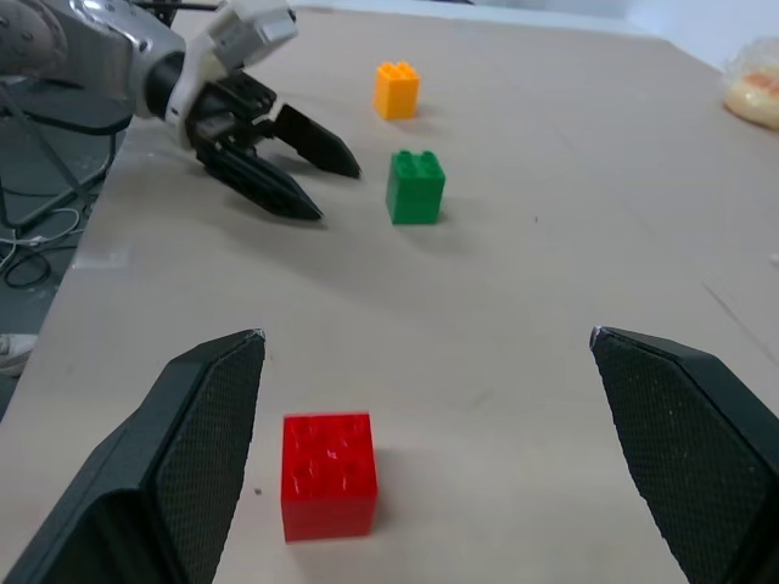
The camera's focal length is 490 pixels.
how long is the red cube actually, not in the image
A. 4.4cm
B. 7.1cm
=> A.
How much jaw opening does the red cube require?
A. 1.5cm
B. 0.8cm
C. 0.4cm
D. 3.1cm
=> D.
